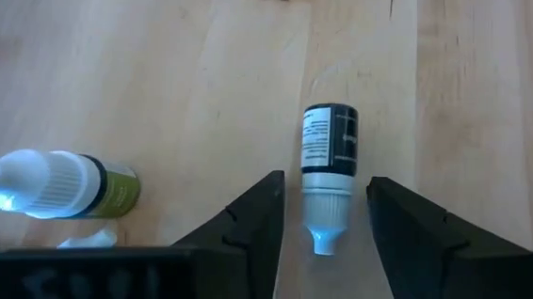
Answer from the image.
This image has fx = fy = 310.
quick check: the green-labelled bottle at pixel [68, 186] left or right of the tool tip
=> Left.
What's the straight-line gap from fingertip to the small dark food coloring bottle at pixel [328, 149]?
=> Around 16 millimetres.
